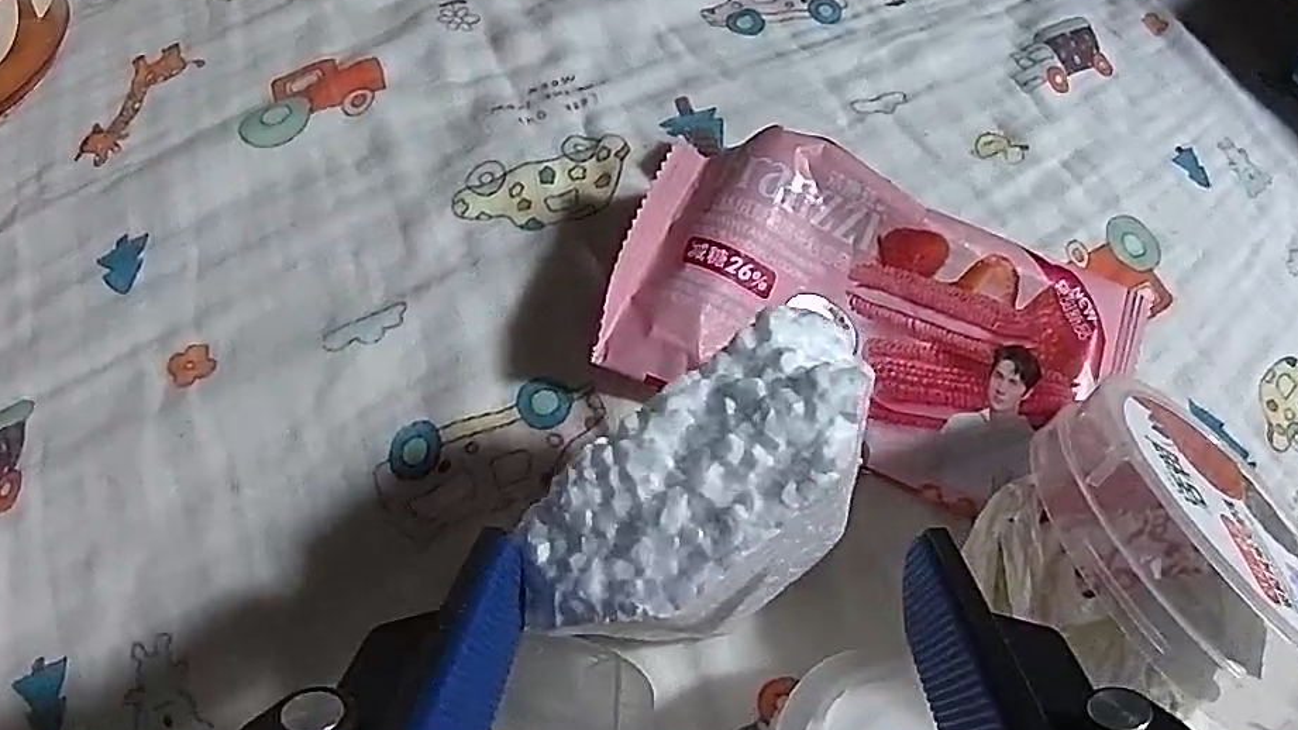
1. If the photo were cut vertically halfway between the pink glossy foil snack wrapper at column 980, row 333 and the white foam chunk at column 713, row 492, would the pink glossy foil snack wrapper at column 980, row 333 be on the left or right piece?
Right
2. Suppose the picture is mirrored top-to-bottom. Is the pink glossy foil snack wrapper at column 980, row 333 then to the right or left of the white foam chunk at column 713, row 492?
Right
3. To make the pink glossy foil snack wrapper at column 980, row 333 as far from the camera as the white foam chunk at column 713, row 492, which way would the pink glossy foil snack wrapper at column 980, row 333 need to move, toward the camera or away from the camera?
Toward the camera
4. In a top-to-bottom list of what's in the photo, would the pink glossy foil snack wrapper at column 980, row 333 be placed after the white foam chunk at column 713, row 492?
No
